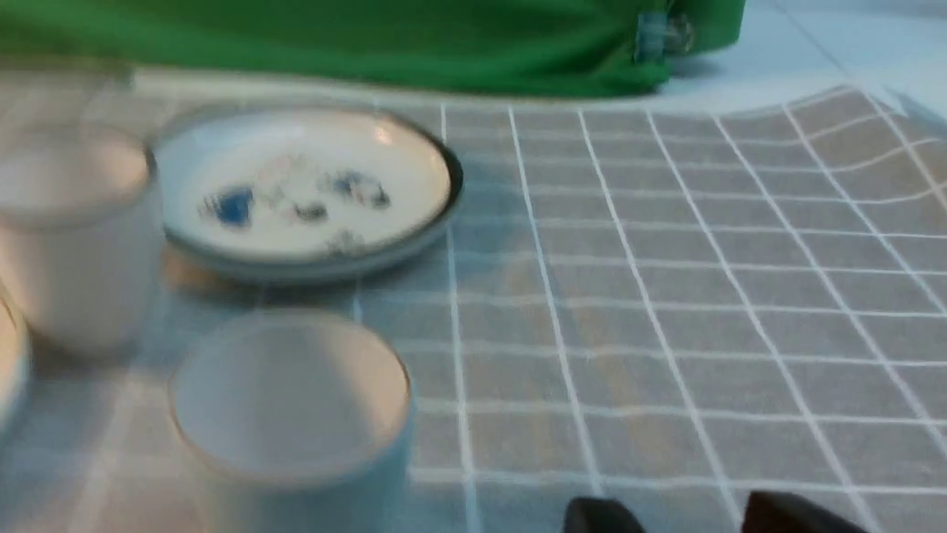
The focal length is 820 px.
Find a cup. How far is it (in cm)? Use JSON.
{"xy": [290, 389], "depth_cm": 29.1}
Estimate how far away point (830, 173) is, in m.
0.534
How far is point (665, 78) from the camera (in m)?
0.636
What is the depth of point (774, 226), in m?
0.480
